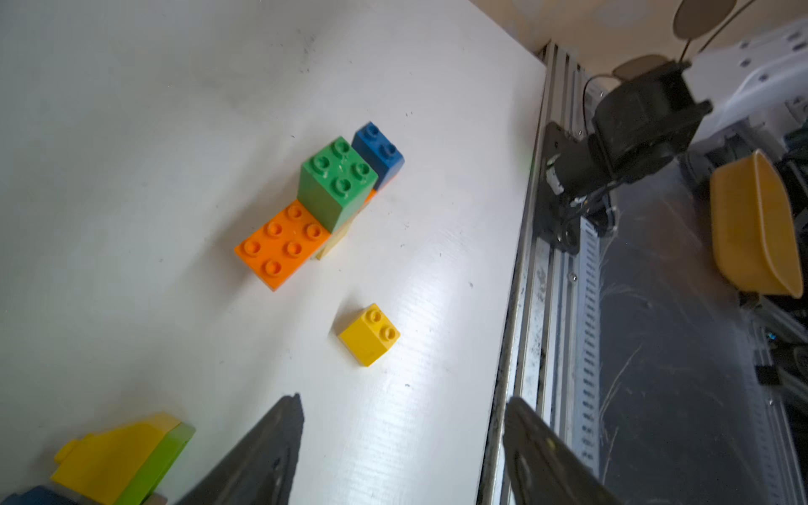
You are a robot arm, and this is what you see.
### how much left or right till im lined up with the yellow block at (371, 333)
2.3 centimeters left.

### how much left or right till im lined up with the orange plate at (279, 248)
7.5 centimeters left.

### Determine the axial distance between the fingertips and the yellow block at (371, 333).
Approximately 9.7 centimeters.

### Is the gripper going to be short of the orange plate at (279, 248) even after moving 4 centimeters in the direction it points? Yes or no?
Yes.

